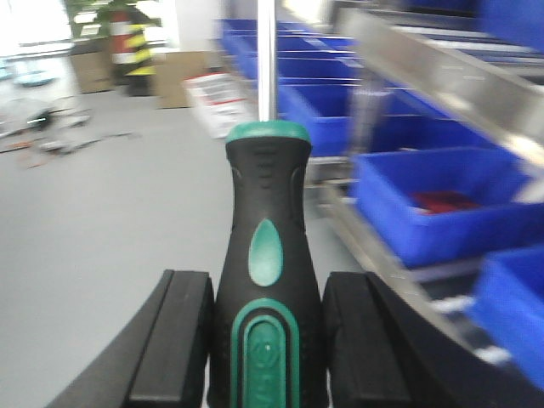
[request] Depth of the point at (105,311) from the viewer in cm?
[reply] 145 cm
[request] So how far is the screwdriver handle near (264,281) from the point at (90,162) in cm?
[reply] 242 cm
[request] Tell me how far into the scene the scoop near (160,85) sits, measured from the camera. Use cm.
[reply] The camera can't see the scoop from here.
